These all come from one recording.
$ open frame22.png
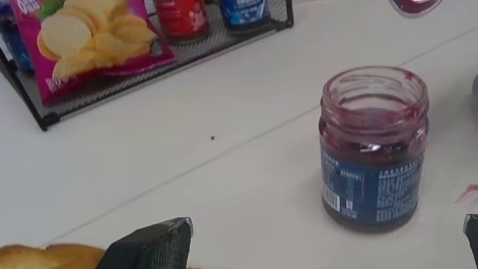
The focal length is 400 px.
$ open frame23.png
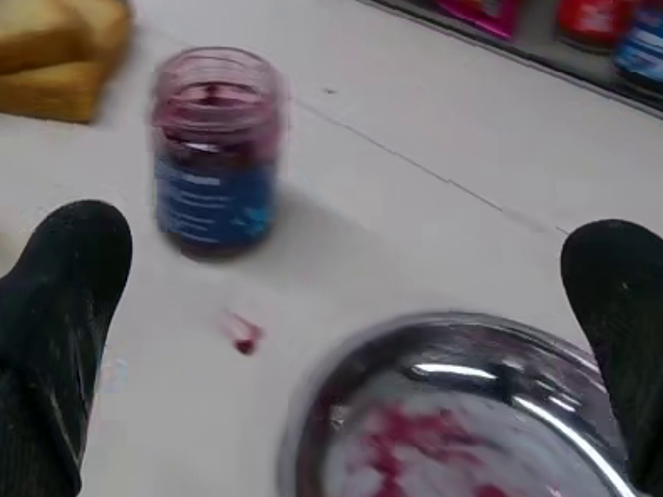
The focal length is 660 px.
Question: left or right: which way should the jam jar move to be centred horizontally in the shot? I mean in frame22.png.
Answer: left

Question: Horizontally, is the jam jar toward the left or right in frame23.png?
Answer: left

